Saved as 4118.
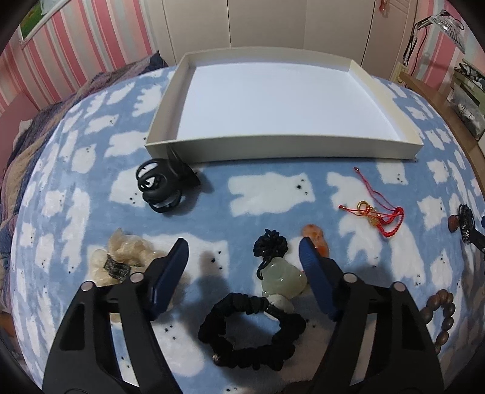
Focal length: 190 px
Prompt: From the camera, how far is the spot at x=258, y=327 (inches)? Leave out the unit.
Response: 4.4

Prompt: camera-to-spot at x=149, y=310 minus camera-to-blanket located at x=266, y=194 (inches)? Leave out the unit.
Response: -4.1

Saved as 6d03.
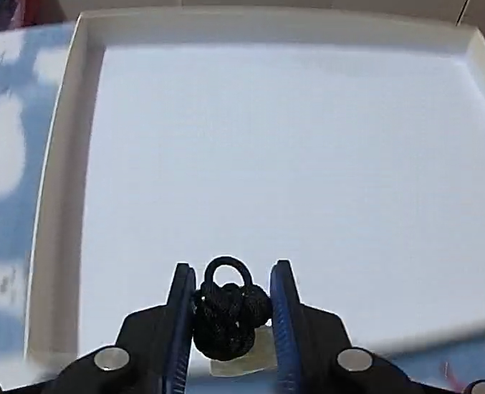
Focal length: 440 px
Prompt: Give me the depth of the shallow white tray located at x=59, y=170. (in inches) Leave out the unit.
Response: 9.3

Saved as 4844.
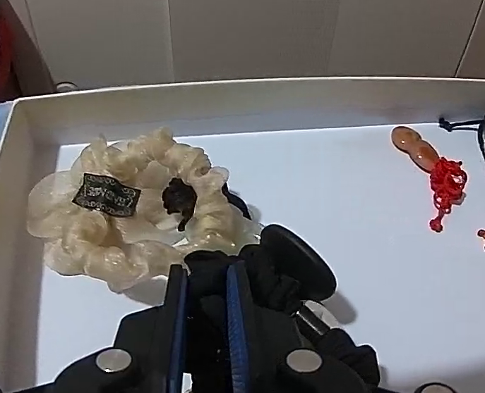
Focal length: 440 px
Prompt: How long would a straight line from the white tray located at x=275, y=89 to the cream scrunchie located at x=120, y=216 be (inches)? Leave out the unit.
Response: 3.7

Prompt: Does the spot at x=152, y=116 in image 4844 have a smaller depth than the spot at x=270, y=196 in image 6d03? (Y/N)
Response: Y

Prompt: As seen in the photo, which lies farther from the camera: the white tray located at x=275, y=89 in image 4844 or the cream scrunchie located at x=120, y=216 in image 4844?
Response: white tray

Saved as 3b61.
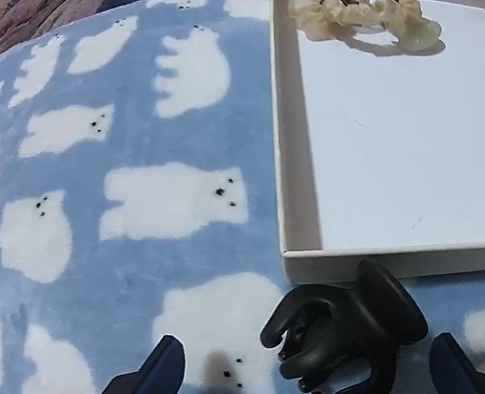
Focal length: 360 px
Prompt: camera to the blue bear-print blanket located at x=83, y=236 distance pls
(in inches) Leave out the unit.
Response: 6.7

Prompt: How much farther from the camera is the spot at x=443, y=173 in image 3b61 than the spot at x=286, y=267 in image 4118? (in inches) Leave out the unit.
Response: 1.5

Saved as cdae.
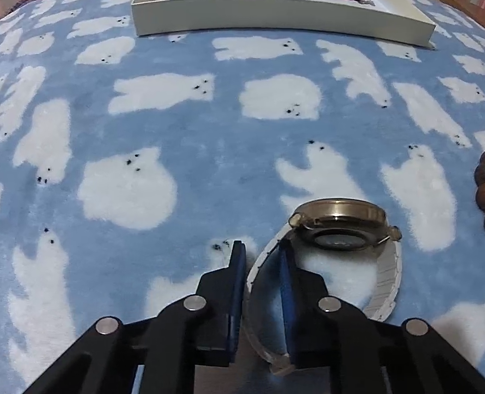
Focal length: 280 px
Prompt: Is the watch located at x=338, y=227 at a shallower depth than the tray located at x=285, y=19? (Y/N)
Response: Y

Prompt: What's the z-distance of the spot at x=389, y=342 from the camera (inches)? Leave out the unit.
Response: 2.6

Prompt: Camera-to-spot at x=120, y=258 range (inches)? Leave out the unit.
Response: 5.0

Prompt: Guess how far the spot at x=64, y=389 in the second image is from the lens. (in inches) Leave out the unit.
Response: 2.6

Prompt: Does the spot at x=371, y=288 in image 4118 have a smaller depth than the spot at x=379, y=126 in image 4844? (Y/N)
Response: Y

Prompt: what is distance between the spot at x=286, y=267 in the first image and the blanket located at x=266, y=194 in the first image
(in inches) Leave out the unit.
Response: 2.6

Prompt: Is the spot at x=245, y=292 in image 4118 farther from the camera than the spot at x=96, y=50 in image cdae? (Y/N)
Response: N

